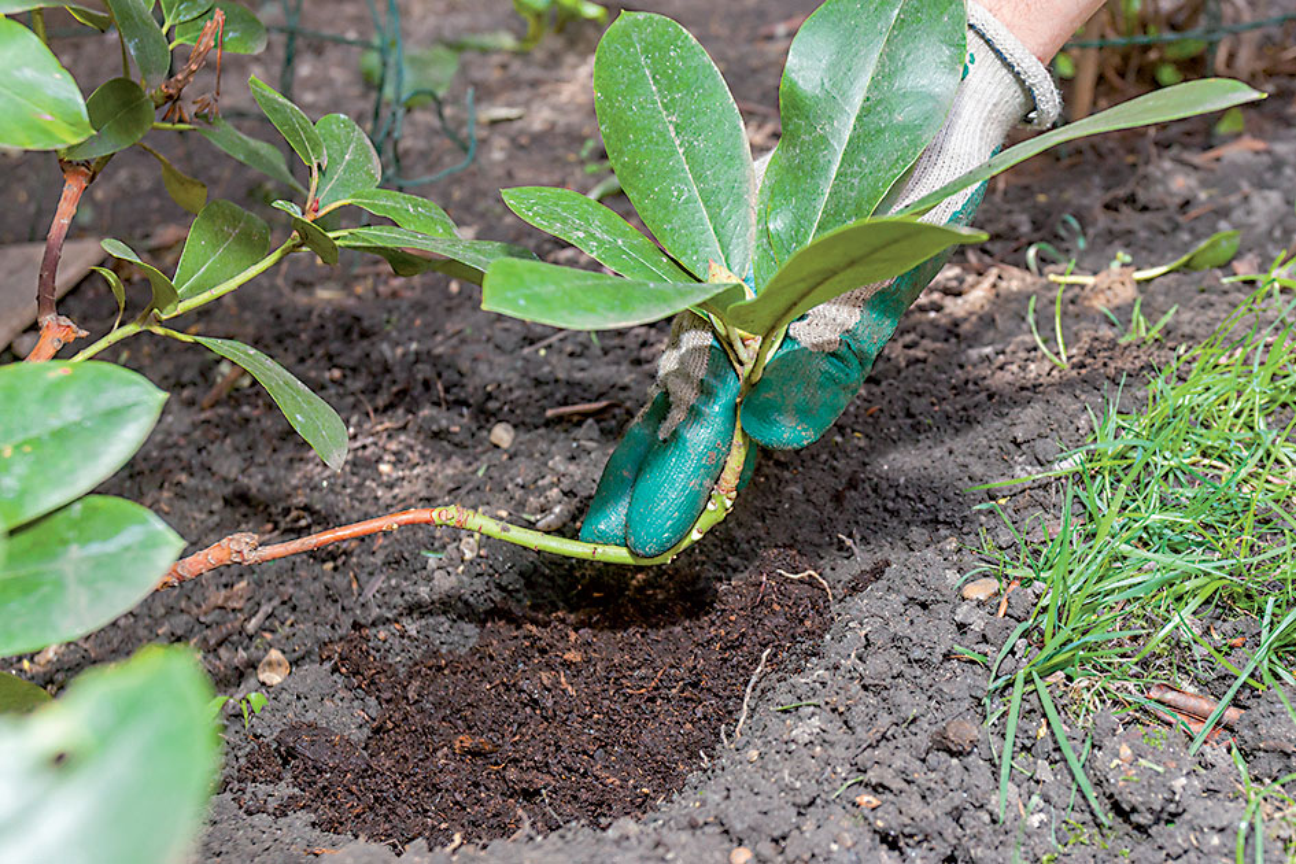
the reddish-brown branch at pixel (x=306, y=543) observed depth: 52.5 centimeters.
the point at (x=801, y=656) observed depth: 56.7 centimeters.
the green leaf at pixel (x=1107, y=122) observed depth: 38.9 centimeters.
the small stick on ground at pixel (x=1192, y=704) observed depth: 52.3 centimeters.
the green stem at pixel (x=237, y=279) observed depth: 52.3 centimeters.
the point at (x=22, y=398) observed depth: 37.9 centimeters.
